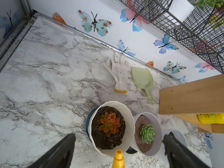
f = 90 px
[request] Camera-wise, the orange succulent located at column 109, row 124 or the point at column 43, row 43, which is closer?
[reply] the orange succulent located at column 109, row 124
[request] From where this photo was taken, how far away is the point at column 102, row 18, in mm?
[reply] roughly 430 mm
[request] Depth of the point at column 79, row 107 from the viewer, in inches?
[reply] roughly 14.3 in
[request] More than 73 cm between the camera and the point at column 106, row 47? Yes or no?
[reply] no
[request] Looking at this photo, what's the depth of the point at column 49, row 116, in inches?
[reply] roughly 12.7 in
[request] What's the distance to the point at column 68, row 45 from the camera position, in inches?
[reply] roughly 17.0 in
